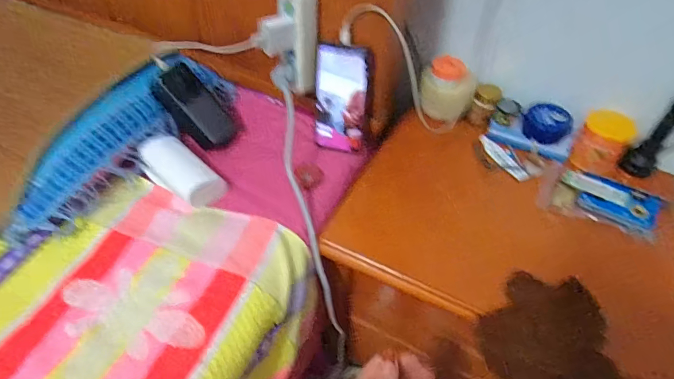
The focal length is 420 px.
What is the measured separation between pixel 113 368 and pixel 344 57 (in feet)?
1.53

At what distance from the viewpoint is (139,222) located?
22.02 inches

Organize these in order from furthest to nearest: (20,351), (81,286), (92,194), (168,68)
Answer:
(168,68)
(92,194)
(81,286)
(20,351)

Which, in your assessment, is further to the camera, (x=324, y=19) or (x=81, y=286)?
(x=324, y=19)

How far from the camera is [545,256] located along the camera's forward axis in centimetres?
62.8

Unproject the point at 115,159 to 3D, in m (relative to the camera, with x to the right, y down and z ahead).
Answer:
(-0.308, -0.042, 0.585)

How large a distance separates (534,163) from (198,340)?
0.55 metres

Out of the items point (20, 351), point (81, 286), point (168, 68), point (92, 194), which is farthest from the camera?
point (168, 68)

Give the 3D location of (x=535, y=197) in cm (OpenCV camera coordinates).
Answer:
(29.8, 1.2, 63.1)

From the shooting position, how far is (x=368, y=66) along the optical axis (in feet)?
1.90

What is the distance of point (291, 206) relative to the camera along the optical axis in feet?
1.99

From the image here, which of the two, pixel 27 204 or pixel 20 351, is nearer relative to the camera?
pixel 20 351

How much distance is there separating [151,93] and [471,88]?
0.50 metres

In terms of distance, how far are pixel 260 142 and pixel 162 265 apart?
0.832ft

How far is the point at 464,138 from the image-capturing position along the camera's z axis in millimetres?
700

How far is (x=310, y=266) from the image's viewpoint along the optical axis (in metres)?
0.57

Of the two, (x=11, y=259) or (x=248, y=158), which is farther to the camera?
(x=248, y=158)

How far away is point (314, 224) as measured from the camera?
579 mm

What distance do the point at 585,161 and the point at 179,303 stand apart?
62.3cm

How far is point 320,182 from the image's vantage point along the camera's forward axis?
23.65 inches

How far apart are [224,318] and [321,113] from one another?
0.32 m

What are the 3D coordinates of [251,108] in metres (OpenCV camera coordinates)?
(-0.145, -0.138, 0.715)

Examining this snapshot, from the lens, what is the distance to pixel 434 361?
685mm
